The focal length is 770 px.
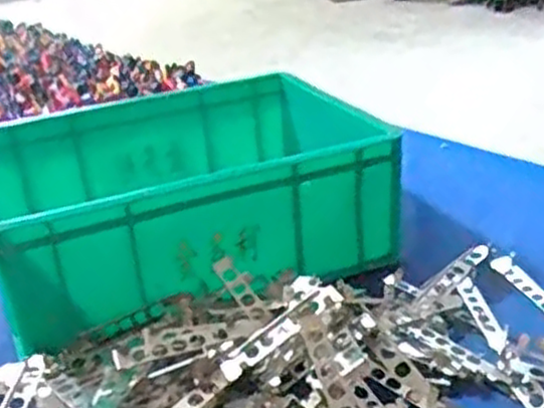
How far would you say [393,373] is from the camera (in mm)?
623

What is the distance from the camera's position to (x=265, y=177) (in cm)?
72.6

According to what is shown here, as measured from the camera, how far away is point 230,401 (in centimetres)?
59.6

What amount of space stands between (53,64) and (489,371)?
1.330 meters

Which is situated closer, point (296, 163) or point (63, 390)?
point (63, 390)

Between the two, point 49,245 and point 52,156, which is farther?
point 52,156

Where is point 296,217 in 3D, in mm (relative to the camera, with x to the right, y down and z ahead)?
(24, 13, 754)

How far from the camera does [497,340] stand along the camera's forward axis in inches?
26.06

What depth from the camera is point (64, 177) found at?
0.950 m

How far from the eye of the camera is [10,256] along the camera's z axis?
667 millimetres

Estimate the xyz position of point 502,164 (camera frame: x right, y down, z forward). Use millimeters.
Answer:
(314, -54, 1049)

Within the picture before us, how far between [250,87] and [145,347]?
474mm

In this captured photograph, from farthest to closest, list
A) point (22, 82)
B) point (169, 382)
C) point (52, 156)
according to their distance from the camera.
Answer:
point (22, 82) > point (52, 156) > point (169, 382)

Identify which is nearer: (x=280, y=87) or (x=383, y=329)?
(x=383, y=329)

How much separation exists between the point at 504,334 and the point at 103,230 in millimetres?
366

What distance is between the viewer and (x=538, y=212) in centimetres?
90.6

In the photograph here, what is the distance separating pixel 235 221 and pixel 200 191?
4.8cm

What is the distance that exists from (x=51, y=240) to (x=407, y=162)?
0.523 m

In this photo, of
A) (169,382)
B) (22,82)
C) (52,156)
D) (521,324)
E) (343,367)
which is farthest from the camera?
(22,82)

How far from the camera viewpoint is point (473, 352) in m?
0.642

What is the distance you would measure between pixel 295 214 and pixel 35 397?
0.958 feet

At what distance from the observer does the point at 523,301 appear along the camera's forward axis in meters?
0.722

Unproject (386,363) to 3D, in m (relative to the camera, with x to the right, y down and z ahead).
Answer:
(0.095, 0.132, 0.628)
